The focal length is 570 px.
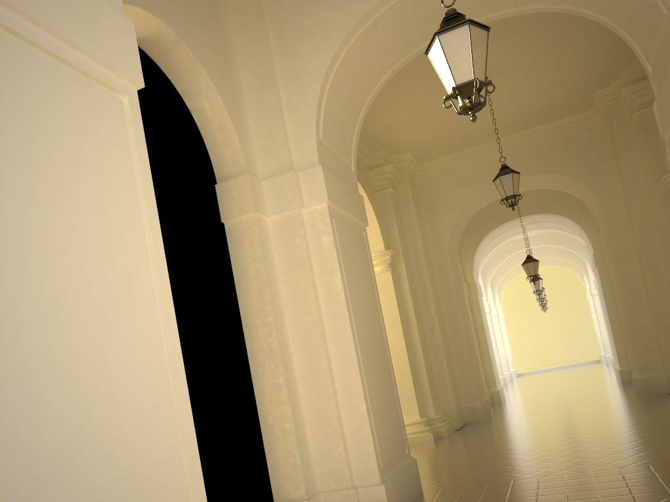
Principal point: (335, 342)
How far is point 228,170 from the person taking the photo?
6.37 metres

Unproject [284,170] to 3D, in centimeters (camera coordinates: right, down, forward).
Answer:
(-57, -193, 646)

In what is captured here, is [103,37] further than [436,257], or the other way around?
[436,257]

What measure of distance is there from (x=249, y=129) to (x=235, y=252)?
58.4 inches

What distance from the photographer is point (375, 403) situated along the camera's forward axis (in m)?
6.55

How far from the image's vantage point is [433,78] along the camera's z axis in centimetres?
1024

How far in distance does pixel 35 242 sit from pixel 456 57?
320cm

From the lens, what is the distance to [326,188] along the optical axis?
20.9 ft

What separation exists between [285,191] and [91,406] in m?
4.29

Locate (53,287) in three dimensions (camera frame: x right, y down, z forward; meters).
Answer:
(-1.27, -0.25, 2.59)

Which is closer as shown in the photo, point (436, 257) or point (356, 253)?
point (356, 253)

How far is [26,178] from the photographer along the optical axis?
2575 mm

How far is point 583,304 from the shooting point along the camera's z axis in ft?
124

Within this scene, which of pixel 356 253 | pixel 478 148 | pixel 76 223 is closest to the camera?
pixel 76 223

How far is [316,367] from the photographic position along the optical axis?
6323 mm

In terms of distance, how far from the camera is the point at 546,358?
38549 mm

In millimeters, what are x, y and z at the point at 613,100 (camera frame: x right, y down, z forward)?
(5877, -5100, 12096)

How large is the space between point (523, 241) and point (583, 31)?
694 inches

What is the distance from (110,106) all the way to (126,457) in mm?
1957

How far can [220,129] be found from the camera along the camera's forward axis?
626cm

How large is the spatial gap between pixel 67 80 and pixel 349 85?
465cm

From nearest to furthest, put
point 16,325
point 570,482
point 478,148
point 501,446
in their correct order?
point 16,325 < point 570,482 < point 501,446 < point 478,148
